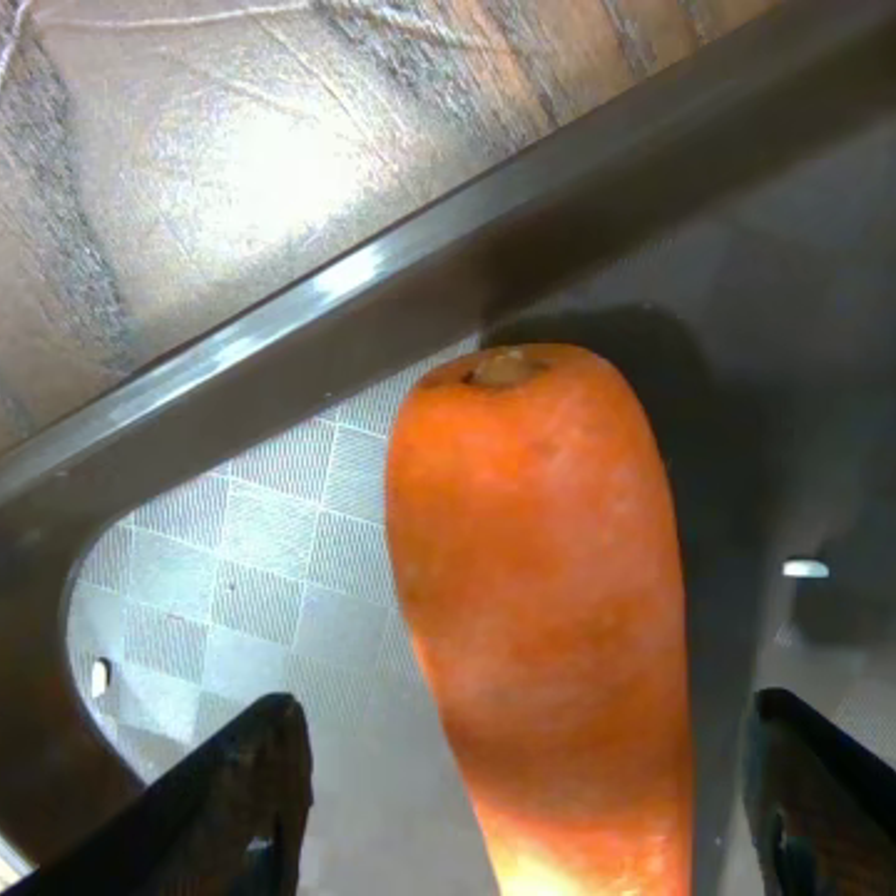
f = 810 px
Pointing the fingers straight at the carrot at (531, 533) calls for a shift of 2 millimetres right and 32 millimetres up.
The distance from the camera to the carrot comes out to 75 millimetres.
